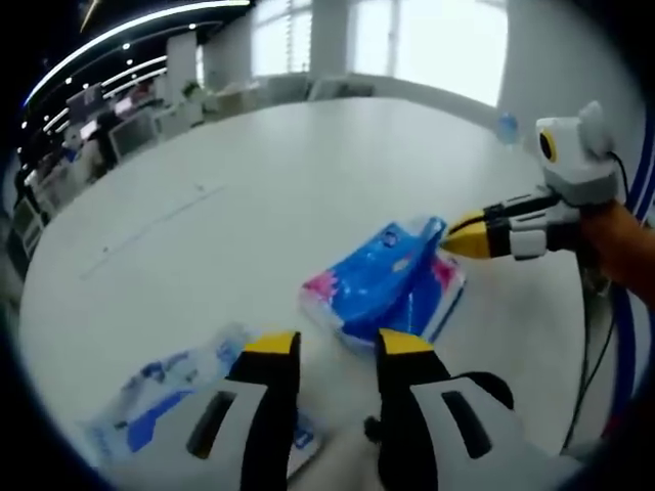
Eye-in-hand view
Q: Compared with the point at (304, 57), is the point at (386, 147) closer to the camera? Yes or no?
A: yes
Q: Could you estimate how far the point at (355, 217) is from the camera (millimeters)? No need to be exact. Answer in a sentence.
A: Its depth is about 254 mm.
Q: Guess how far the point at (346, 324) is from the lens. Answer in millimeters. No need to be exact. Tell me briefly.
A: Somewhere near 126 mm.
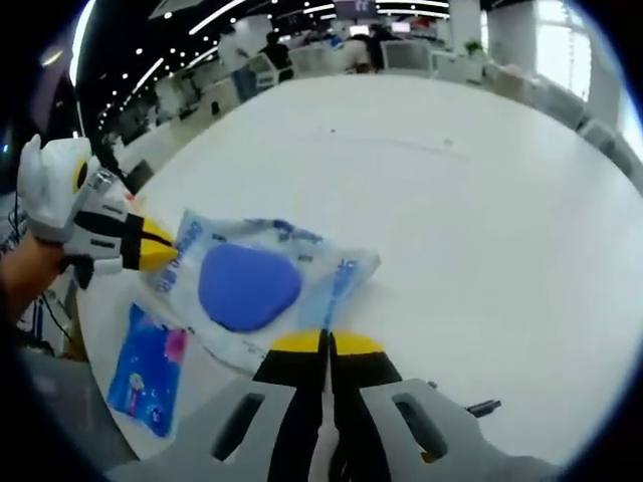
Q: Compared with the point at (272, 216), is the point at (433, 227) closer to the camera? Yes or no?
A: yes
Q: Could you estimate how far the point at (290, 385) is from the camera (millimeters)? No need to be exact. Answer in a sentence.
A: Its depth is about 63 mm.
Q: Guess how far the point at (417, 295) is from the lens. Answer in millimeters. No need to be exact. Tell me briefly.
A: Somewhere near 152 mm.
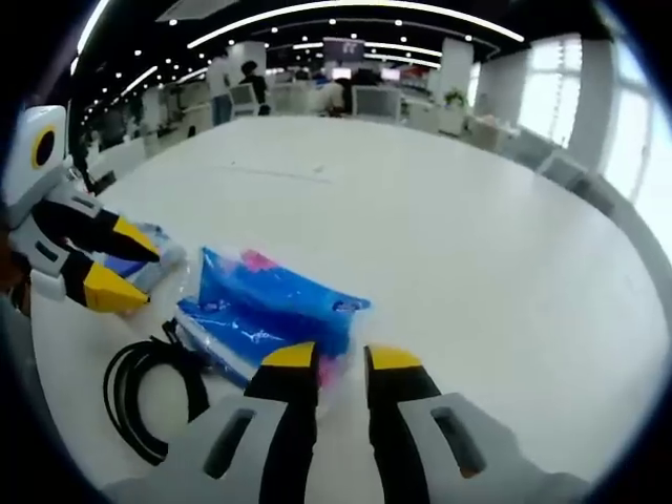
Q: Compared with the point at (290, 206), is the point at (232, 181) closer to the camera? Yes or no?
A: no
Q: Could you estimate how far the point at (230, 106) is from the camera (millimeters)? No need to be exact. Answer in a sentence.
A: Its depth is about 2546 mm.
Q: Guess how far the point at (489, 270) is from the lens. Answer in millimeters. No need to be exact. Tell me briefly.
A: Somewhere near 214 mm.
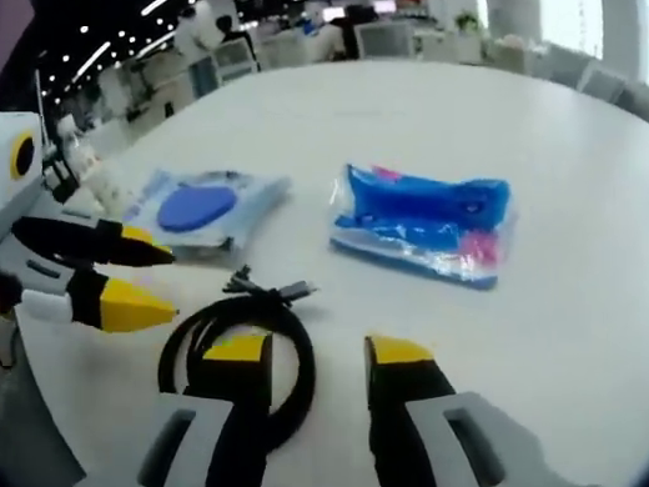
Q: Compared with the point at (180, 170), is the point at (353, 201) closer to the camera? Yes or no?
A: yes
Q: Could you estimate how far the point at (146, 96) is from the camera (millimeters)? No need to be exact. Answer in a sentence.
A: Its depth is about 3852 mm.
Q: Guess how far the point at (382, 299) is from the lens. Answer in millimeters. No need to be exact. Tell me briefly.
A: Somewhere near 170 mm.
